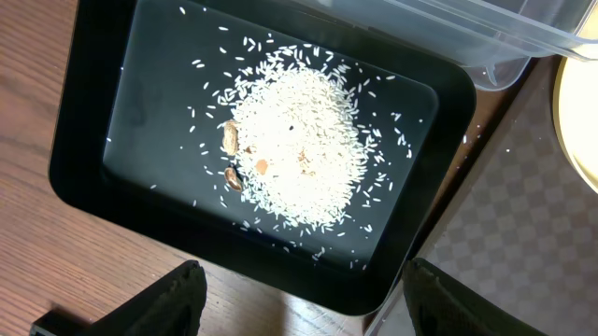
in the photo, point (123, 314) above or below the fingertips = below
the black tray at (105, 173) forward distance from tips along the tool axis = 16.8 cm
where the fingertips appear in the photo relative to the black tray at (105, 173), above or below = below
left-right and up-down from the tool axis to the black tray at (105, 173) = left by 17.5 cm; down by 5.0 cm
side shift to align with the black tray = left by 17.5 cm
